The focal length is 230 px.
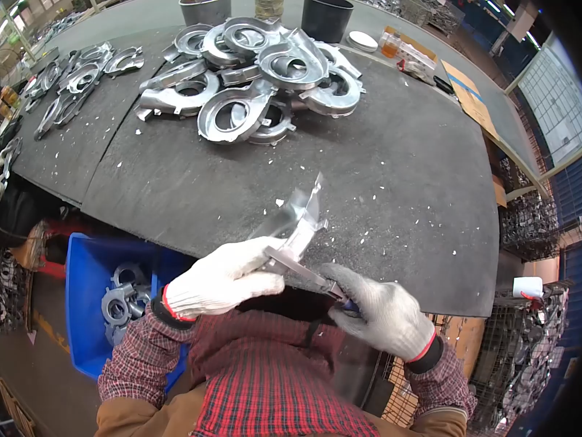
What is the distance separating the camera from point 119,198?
39.2 cm

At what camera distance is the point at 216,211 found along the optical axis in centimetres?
42.0

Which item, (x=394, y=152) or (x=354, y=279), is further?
(x=394, y=152)

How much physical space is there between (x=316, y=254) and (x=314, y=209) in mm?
152

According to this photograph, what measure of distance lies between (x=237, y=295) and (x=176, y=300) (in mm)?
75

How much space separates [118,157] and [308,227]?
49.4cm

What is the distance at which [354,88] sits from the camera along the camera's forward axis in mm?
439

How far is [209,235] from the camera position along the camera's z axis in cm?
40.5

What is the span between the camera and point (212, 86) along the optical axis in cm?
46.3

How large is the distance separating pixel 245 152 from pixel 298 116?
17.0cm

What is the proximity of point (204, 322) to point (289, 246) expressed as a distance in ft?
1.33

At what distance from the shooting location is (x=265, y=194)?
1.451 ft

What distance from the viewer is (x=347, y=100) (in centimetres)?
43.1

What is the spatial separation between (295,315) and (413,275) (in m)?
0.31

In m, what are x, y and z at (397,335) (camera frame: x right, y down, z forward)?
(0.136, 0.142, 0.229)

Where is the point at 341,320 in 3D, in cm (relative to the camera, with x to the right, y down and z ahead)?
(7.0, 13.4, 27.3)

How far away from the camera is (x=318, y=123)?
0.51 m

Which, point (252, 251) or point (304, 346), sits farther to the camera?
point (304, 346)

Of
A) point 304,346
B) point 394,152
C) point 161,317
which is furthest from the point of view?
point 394,152

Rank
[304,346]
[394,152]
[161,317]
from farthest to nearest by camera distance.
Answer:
1. [394,152]
2. [304,346]
3. [161,317]

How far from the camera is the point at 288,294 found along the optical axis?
1.775 feet

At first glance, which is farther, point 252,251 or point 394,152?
point 394,152

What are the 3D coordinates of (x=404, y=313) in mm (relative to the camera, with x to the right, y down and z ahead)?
(145, 117, 238)
